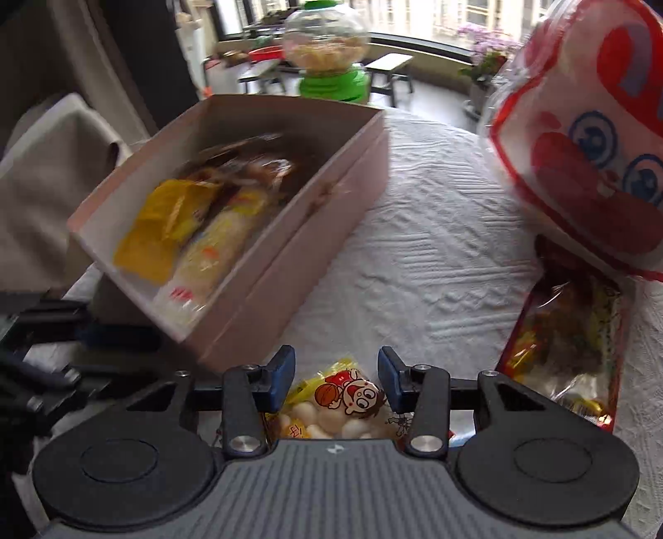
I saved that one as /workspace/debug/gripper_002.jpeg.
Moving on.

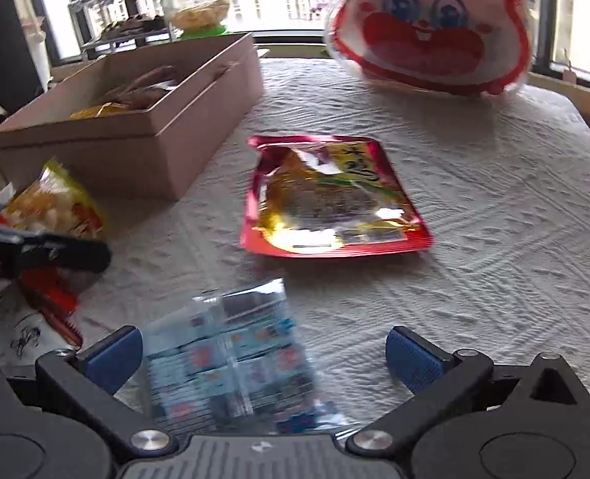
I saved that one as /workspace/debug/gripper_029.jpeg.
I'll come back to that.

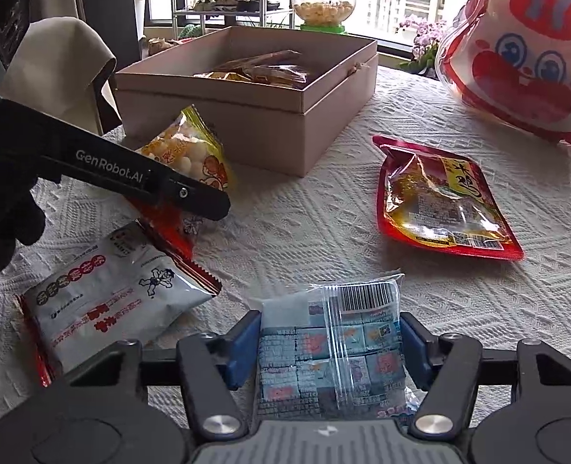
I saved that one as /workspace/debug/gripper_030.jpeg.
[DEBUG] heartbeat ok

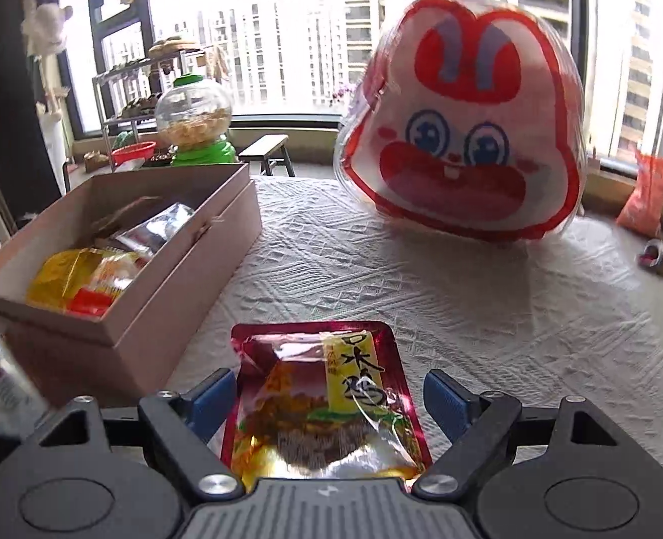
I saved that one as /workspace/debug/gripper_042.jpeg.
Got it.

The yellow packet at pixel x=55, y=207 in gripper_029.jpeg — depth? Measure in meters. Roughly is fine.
The depth at the yellow packet at pixel x=55, y=207 in gripper_029.jpeg is 0.18 meters.
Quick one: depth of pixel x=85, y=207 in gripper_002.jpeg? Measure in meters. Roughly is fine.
From where the picture was taken, pixel x=85, y=207 in gripper_002.jpeg is about 0.20 meters away.
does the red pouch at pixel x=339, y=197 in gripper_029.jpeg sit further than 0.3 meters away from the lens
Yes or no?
no
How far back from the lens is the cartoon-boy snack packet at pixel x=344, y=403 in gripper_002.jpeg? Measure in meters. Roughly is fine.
The cartoon-boy snack packet at pixel x=344, y=403 in gripper_002.jpeg sits 0.12 meters from the camera.
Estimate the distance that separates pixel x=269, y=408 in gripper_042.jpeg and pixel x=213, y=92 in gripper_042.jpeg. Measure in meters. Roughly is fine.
The estimated distance from pixel x=213, y=92 in gripper_042.jpeg to pixel x=269, y=408 in gripper_042.jpeg is 0.32 meters.
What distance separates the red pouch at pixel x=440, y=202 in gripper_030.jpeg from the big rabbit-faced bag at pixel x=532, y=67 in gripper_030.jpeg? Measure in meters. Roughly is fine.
The big rabbit-faced bag at pixel x=532, y=67 in gripper_030.jpeg lies at a distance from the red pouch at pixel x=440, y=202 in gripper_030.jpeg of about 0.23 meters.
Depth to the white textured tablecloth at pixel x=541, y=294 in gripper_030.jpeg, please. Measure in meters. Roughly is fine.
From the look of it, the white textured tablecloth at pixel x=541, y=294 in gripper_030.jpeg is 0.17 meters from the camera.
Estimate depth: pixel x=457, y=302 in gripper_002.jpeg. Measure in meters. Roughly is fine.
Pixel x=457, y=302 in gripper_002.jpeg sits 0.18 meters from the camera.
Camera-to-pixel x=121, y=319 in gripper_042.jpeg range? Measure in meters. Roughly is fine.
The depth of pixel x=121, y=319 in gripper_042.jpeg is 0.17 meters.
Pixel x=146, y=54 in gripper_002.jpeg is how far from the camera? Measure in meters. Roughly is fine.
Measured from the camera, pixel x=146, y=54 in gripper_002.jpeg is 0.60 meters away.
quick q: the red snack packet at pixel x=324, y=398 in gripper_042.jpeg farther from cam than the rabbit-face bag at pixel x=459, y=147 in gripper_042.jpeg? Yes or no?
no
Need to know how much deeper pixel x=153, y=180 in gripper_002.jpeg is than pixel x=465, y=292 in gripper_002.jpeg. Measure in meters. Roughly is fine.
The depth gap between pixel x=465, y=292 in gripper_002.jpeg and the farther pixel x=153, y=180 in gripper_002.jpeg is 0.07 meters.
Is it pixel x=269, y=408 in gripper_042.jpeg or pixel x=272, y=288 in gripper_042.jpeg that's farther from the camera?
When pixel x=269, y=408 in gripper_042.jpeg and pixel x=272, y=288 in gripper_042.jpeg are compared by camera distance, the farther is pixel x=272, y=288 in gripper_042.jpeg.
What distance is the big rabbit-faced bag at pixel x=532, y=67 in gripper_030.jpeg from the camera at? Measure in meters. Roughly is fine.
The big rabbit-faced bag at pixel x=532, y=67 in gripper_030.jpeg sits 0.28 meters from the camera.
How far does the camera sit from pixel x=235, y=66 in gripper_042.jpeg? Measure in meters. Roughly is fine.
Looking through the camera, pixel x=235, y=66 in gripper_042.jpeg is about 2.11 meters away.
